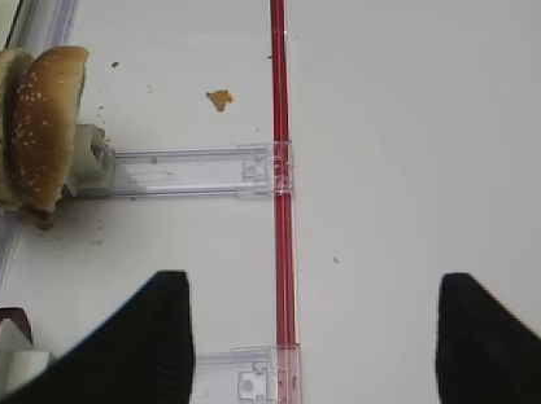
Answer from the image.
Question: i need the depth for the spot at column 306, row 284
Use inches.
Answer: 12.8 in

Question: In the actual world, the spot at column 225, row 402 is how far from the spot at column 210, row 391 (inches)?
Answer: 0.3 in

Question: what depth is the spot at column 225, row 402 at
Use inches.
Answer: 11.7 in

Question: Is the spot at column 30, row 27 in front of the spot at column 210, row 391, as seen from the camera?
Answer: no

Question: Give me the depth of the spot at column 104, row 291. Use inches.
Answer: 12.9 in

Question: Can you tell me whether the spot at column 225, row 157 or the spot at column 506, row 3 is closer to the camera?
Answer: the spot at column 225, row 157

